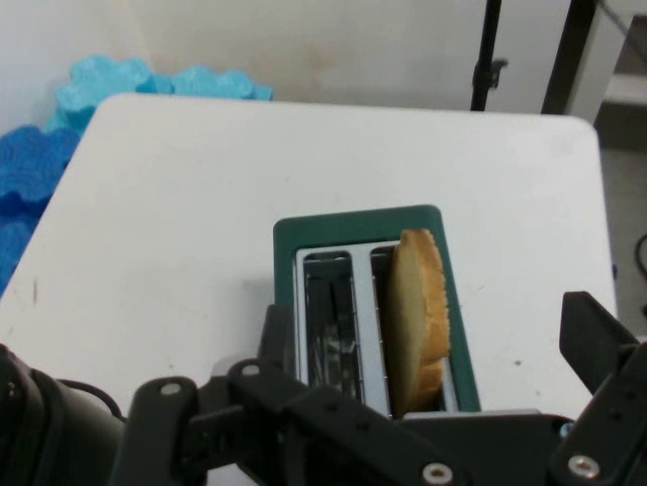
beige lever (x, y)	not found
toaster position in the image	(359, 305)
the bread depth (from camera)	367mm
